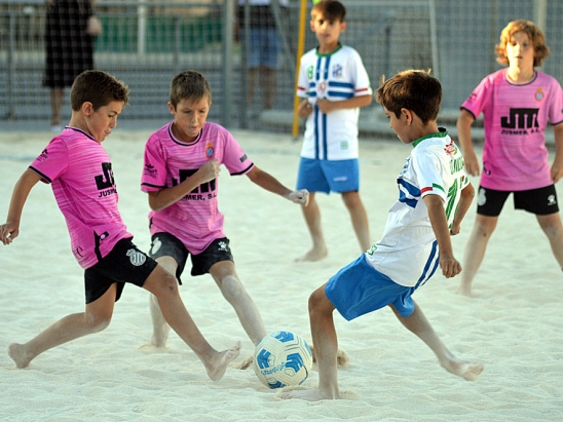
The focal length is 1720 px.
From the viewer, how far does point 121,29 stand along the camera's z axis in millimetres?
30391

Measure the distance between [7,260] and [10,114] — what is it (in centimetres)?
1406

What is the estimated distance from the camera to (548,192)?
1053 centimetres

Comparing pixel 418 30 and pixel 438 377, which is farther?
pixel 418 30

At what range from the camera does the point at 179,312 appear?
24.8 feet

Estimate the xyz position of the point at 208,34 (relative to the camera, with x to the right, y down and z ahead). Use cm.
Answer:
(-124, -299, 2919)

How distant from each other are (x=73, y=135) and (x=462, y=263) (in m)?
4.64

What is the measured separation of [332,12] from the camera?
1203 cm

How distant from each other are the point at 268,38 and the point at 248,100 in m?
1.08

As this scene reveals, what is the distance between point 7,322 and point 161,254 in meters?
1.69

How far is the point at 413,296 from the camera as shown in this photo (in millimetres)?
11016

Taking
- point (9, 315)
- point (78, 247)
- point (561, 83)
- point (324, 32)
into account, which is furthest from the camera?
point (561, 83)

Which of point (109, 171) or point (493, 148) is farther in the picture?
point (493, 148)

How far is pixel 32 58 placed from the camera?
28.2 metres

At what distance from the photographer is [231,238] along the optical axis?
14.0 meters

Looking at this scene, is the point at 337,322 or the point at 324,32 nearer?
the point at 337,322

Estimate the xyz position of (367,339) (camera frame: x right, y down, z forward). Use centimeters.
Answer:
(46, 69, 929)

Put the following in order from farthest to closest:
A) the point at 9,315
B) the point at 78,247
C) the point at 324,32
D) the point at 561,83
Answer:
the point at 561,83, the point at 324,32, the point at 9,315, the point at 78,247

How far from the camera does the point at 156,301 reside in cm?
856

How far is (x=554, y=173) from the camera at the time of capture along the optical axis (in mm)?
10703

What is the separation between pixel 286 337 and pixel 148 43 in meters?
21.7

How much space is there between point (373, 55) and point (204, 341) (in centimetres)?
1926

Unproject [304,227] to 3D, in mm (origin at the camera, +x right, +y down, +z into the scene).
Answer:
(202, 143, 15031)
